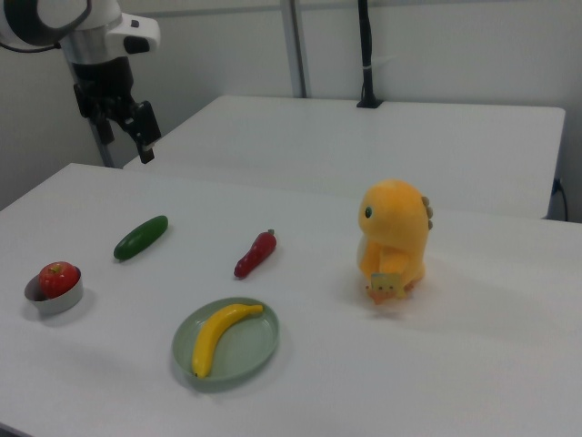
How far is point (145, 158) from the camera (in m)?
0.84
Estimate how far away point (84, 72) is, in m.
0.75
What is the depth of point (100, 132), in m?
0.88
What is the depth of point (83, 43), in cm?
71.2
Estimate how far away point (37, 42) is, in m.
0.63
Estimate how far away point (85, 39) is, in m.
0.71
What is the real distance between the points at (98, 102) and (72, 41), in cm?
11.6
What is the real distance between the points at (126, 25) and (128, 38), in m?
0.02
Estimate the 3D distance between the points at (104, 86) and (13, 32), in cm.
15.9
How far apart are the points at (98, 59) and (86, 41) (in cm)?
2.8
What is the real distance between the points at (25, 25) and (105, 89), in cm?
16.4
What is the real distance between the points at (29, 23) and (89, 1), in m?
0.09
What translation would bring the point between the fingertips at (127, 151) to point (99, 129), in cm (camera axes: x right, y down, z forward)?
-4.3, -3.4, -0.7
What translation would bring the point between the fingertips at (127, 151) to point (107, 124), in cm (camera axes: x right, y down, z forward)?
-3.3, -4.4, 0.3
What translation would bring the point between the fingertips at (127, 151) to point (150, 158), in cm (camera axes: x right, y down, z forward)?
4.4, 1.5, -3.0
